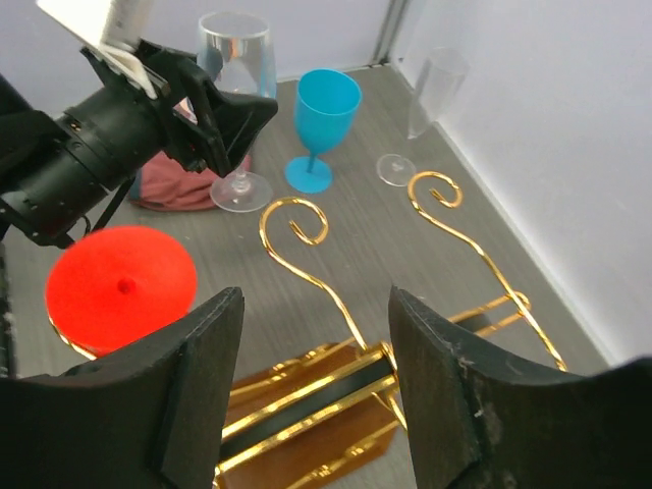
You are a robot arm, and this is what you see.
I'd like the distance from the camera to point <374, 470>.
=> The camera is 44.5 centimeters from point <374, 470>.
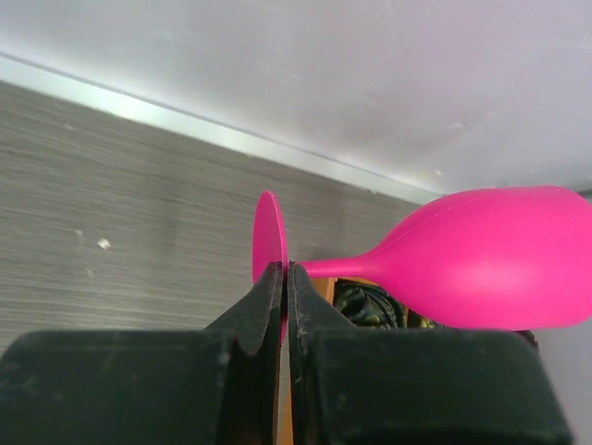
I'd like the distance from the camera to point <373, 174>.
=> The camera is 42.7 centimeters from point <373, 174>.
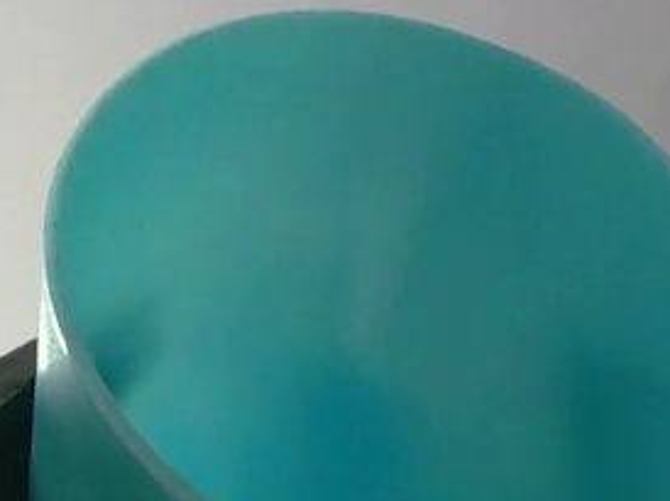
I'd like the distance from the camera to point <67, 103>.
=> The camera is 74.2 centimeters from point <67, 103>.
